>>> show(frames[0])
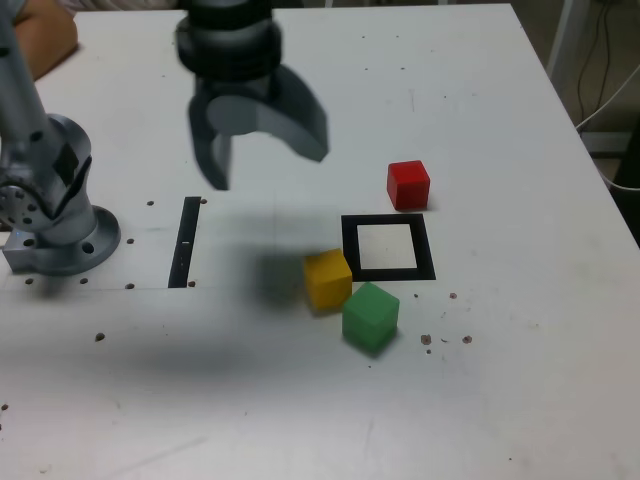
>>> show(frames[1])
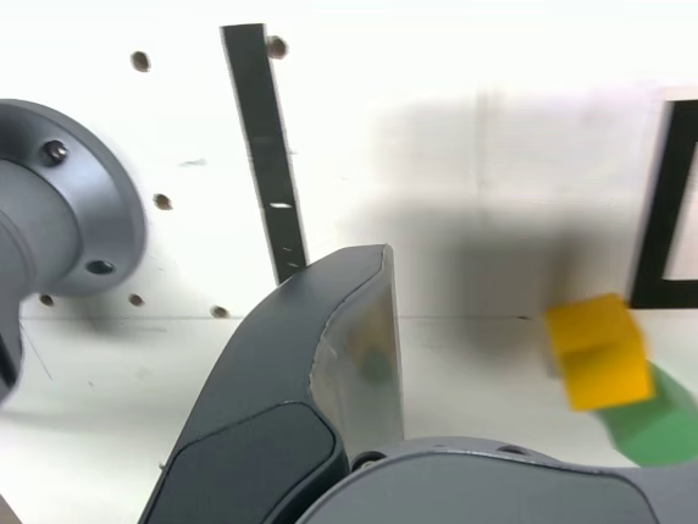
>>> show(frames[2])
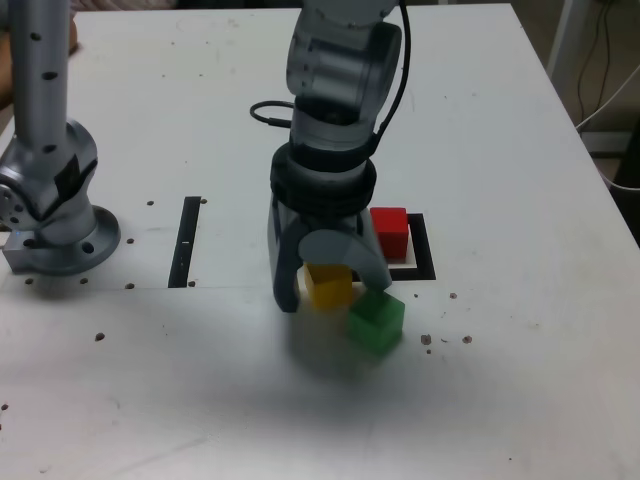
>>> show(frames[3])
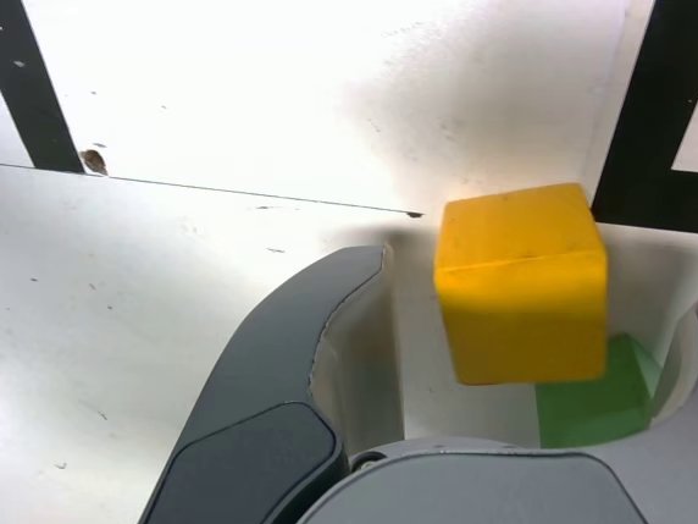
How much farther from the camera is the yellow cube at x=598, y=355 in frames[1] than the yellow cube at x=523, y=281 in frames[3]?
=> 0.122 metres
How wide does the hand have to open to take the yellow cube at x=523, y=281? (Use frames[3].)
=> 0.039 metres
